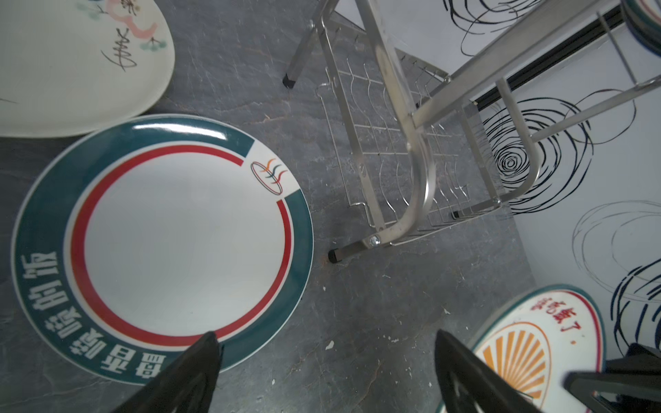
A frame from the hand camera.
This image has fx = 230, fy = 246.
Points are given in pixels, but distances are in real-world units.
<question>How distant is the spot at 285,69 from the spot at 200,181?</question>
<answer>0.201 m</answer>
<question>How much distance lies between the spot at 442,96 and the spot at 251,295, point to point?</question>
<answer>0.209 m</answer>
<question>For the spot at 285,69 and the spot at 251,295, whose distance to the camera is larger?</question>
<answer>The spot at 285,69</answer>
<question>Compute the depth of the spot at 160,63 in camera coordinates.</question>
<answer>0.215 m</answer>
